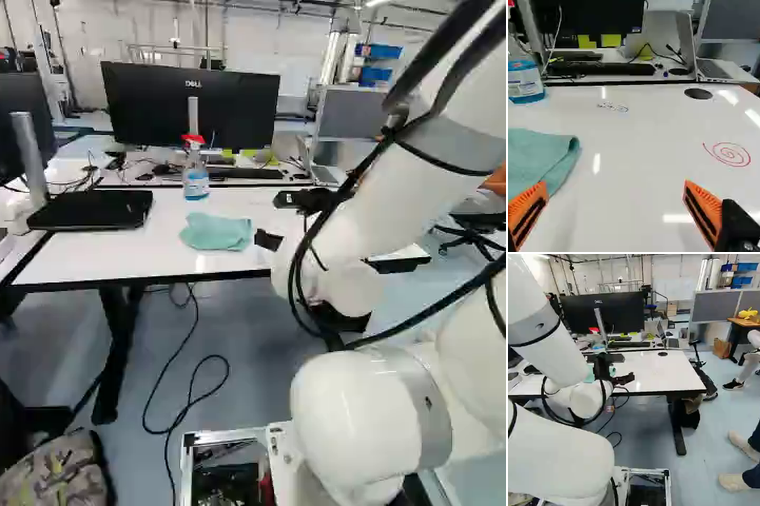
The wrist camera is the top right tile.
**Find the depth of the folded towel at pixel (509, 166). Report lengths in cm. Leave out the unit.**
25.5

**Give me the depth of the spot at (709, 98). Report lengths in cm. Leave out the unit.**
60.0

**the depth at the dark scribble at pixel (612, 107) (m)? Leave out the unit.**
0.510

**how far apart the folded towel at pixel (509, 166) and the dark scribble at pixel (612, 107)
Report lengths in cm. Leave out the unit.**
31.4

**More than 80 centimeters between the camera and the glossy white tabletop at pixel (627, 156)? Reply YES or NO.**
NO.

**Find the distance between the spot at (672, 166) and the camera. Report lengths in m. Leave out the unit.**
0.317

